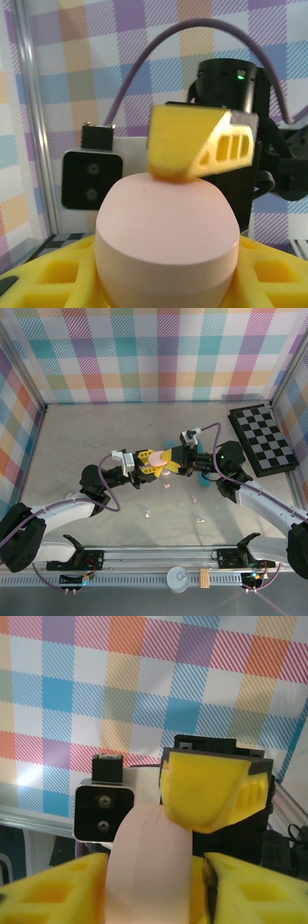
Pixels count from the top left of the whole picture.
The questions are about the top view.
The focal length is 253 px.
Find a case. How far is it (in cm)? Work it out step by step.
Position in the image: (167, 224)
Endpoints: (95, 240), (239, 240)
Size in pixels = 239 − 95 = 144 px
Real size ≈ 3.7 cm
Distance from the camera = focal length × real size / size in pixels = 253 × 3.7 / 144 = 6.5 cm
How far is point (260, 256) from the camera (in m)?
0.069
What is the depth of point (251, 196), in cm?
15.0
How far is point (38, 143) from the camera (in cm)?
79.1
